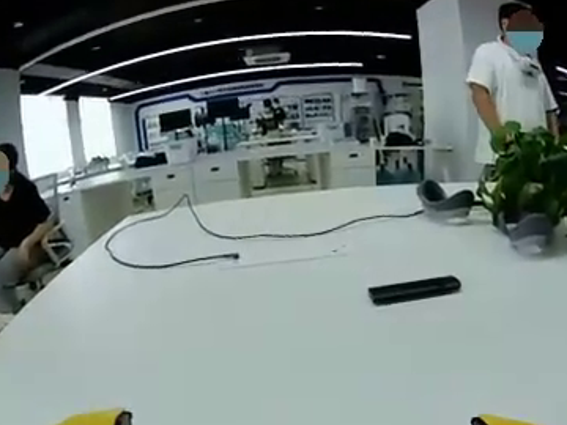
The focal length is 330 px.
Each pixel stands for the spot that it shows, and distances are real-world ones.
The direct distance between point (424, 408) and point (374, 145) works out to two hundred sixty-six centimetres.
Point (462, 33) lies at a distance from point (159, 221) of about two hundred eighty-nine centimetres.
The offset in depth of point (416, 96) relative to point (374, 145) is two hundred ten centimetres.
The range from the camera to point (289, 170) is three hundred ninety-four centimetres.
